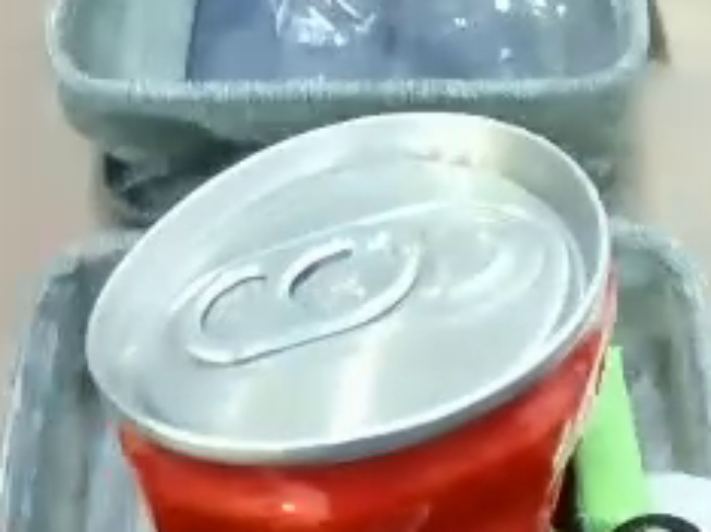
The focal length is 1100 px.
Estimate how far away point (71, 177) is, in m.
0.49
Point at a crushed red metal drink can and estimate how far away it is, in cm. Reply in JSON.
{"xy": [347, 354], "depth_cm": 10.2}
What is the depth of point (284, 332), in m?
0.11
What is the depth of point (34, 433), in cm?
34.1
